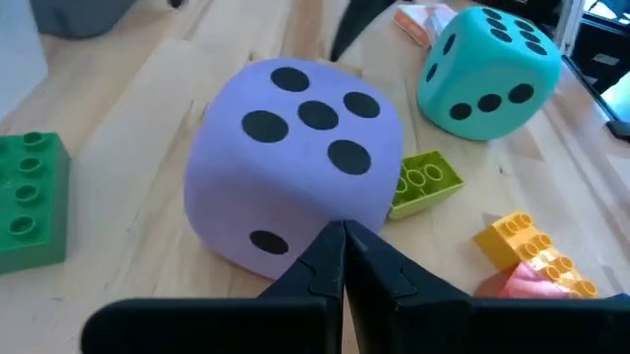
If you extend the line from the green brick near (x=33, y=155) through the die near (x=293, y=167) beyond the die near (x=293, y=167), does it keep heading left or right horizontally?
right
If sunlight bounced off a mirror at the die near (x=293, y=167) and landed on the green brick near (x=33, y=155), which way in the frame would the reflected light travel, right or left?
left
